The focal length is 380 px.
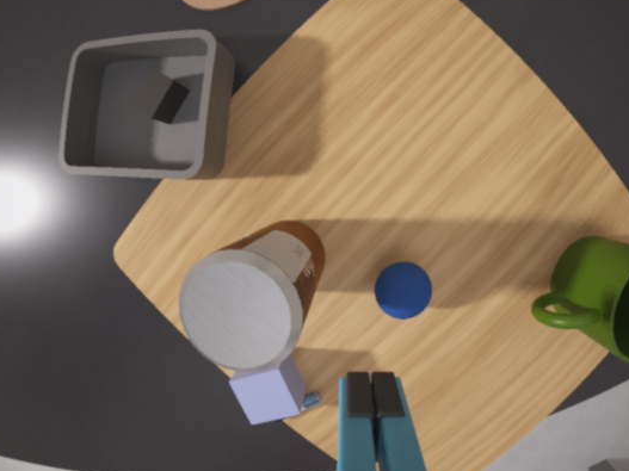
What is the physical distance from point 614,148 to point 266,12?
0.996 ft

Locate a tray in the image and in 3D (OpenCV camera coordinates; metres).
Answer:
[129, 132], at (-0.150, -0.081, 0.275)

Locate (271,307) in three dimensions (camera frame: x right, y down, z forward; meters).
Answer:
(-0.017, 0.027, 0.143)

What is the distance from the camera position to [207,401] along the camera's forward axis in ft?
0.995

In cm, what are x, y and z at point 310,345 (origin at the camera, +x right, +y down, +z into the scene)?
(-0.3, 8.5, 28.6)

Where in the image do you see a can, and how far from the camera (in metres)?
(253, 296), 0.144 metres

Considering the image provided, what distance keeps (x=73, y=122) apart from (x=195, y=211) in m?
0.124

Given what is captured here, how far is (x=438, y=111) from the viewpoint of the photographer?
25.3cm

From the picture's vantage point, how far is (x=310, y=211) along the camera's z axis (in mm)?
272

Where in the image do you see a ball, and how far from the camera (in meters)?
(402,290), 0.234 meters

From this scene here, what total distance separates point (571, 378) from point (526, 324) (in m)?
0.081

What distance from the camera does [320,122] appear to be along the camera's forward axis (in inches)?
10.35

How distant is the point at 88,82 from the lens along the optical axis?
0.835 feet

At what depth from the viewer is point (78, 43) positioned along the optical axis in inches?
10.78

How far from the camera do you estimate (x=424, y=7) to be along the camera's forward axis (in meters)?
0.243

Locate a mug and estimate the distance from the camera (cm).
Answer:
(599,287), 19.5 cm

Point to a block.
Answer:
(270, 391)

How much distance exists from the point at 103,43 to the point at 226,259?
21.2 centimetres

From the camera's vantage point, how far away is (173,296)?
292 mm
